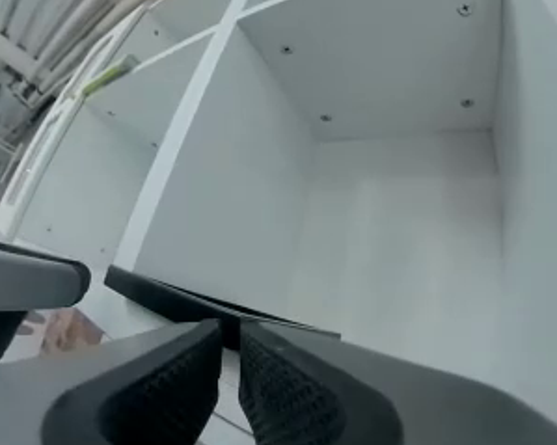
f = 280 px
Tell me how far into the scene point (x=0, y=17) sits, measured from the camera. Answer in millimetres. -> approx. 1339 mm
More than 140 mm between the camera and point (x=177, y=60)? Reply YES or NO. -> YES
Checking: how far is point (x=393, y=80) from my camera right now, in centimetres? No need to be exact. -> approx. 29 cm
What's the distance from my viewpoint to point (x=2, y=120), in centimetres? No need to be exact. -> approx. 259 cm
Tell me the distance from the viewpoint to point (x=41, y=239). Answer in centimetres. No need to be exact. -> approx. 42 cm
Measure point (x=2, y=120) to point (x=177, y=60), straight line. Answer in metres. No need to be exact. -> approx. 4.42 m
